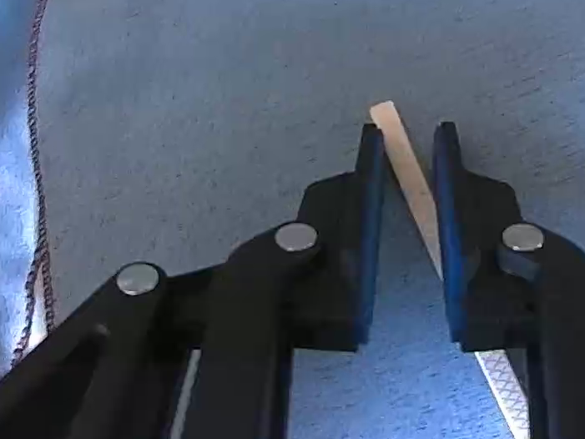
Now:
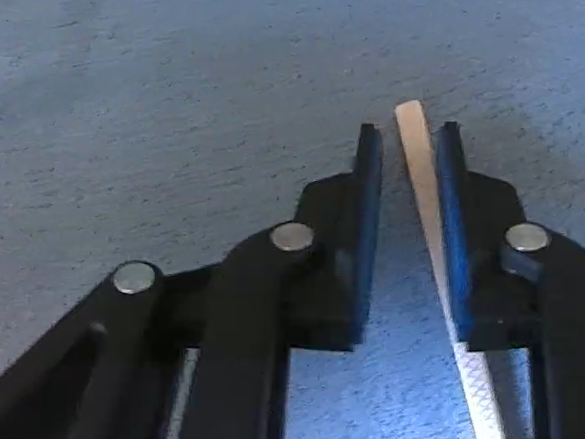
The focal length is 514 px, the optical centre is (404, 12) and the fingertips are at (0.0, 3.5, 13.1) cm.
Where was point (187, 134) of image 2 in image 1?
[257, 115]
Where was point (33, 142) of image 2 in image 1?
[101, 132]
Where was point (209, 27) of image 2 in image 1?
[275, 7]
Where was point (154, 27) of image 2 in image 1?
[219, 12]
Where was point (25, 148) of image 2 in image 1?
[92, 138]
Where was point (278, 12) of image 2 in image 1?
out of view
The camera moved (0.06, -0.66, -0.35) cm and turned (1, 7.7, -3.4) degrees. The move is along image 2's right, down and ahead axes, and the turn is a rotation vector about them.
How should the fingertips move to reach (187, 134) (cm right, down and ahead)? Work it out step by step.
In image 1: (257, 115)
Lens distortion: too large to triangulate
Depth by eye ≈ 13.6 cm
Right of the camera ≈ -6.2 cm
Down from the camera ≈ 3.5 cm
Offset = (right, down, depth) − fingertips = (-6.2, 3.5, 13.6) − (0.0, 3.5, 13.1) = (-6.2, 0.0, 0.5) cm
Would the fingertips close on that exact spot? no
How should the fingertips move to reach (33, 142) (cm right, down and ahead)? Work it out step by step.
In image 1: (101, 132)
Lens distortion: too large to triangulate
Depth by eye ≈ 12.6 cm
Right of the camera ≈ -11.6 cm
Down from the camera ≈ 4.1 cm
Offset = (right, down, depth) − fingertips = (-11.6, 4.1, 12.6) − (0.0, 3.5, 13.1) = (-11.6, 0.6, -0.5) cm
Would the fingertips close on that exact spot? no
